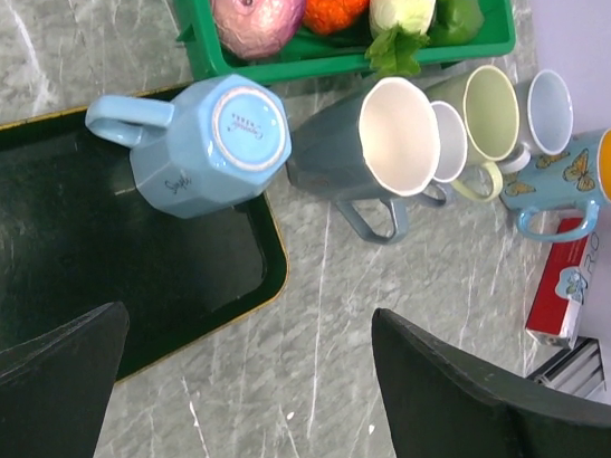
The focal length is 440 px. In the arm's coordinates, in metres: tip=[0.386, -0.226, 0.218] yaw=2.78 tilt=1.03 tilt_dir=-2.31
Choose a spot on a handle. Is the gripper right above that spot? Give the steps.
Handle: at (117, 120)
Where the gripper would land: (116, 294)
Gap right in the picture ≈ -0.014 m
Gap up in the picture ≈ 0.109 m
Picture right, in the arm's axes = (cos(yaw), sin(yaw)) = (cos(2.78), sin(2.78)) = (-0.935, 0.354)
Picture up, in the arm's axes = (-sin(yaw), cos(yaw)) = (-0.354, -0.935)
Move = gap right × picture right + gap up × picture up = -0.014 × (-0.935, 0.354) + 0.109 × (-0.354, -0.935) = (-0.025, -0.107) m
Goal = tip + move = (0.386, -0.226) + (-0.025, -0.107) = (0.361, -0.333) m
Length of the move = √((-0.025)² + (-0.107)²) = 0.110 m
Lined up (within 0.02 m)? 0.110 ≥ 0.02, so no
